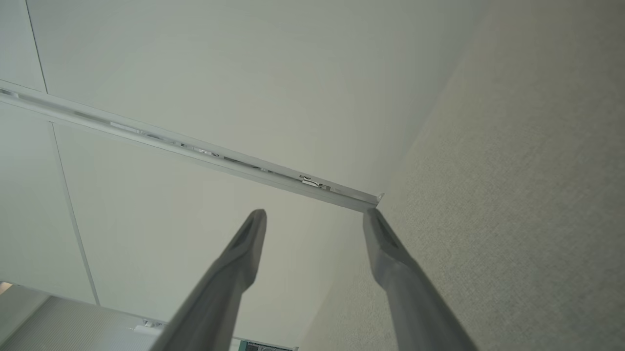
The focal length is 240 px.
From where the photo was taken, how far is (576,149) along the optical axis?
0.485ft

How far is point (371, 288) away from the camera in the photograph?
357 millimetres

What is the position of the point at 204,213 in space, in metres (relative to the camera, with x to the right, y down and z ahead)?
(-0.352, 0.060, 0.793)

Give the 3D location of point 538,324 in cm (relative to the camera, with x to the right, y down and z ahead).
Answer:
(13.9, 8.0, 14.2)

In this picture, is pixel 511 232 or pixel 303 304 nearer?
pixel 511 232

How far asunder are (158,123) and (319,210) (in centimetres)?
52.1

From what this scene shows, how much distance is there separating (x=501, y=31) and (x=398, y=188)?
0.756 ft

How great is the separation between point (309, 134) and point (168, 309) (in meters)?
0.996

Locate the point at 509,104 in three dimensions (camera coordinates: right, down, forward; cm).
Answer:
(18.1, -8.4, 21.5)

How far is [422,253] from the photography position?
268mm

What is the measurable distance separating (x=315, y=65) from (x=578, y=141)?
0.538m

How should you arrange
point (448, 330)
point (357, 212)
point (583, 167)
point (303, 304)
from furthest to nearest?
point (303, 304) > point (357, 212) > point (583, 167) > point (448, 330)

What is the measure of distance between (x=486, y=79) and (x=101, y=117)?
85.8 cm

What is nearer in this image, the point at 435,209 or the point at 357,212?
the point at 435,209

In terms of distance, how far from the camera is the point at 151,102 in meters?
0.626

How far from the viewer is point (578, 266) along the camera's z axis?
0.131 metres

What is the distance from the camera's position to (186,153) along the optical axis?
2.276 feet

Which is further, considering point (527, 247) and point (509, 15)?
point (509, 15)

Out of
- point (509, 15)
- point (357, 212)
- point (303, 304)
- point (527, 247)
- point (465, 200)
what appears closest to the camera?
point (527, 247)

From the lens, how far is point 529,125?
188 mm

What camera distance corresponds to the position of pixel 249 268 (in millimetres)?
83

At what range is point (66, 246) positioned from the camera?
862 mm

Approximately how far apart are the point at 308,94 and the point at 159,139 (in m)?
0.436
